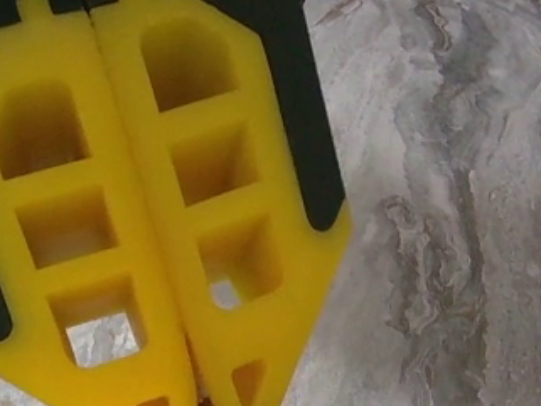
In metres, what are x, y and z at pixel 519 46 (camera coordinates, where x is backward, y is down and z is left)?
(-0.584, -0.128, -0.206)

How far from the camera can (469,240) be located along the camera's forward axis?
476mm

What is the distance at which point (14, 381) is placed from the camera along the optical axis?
73 millimetres

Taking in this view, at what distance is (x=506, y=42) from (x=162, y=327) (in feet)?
1.853

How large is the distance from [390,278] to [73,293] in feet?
1.282

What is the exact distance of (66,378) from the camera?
75 millimetres

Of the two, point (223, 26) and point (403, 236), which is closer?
point (223, 26)

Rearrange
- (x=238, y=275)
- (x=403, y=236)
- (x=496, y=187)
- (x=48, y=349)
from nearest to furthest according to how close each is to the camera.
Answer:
(x=48, y=349), (x=238, y=275), (x=403, y=236), (x=496, y=187)

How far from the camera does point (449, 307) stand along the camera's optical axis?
0.445 meters

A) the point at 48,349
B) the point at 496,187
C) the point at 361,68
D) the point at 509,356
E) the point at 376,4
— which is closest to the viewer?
the point at 48,349

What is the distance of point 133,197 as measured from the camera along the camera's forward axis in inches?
3.04

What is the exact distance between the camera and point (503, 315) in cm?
44.8

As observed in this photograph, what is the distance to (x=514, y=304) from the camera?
45.4 cm

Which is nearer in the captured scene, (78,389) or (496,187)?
(78,389)

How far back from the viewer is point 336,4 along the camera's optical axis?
1.903ft

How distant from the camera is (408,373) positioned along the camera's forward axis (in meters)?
0.417

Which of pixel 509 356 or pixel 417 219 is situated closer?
pixel 509 356

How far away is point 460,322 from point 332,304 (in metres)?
0.086

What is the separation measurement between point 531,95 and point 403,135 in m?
0.120

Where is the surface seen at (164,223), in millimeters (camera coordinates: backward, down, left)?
(-78, 2, 13)

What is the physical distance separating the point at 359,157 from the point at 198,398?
429 mm

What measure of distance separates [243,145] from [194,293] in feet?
0.063

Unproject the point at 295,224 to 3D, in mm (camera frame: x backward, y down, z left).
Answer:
(-84, 3, -3)
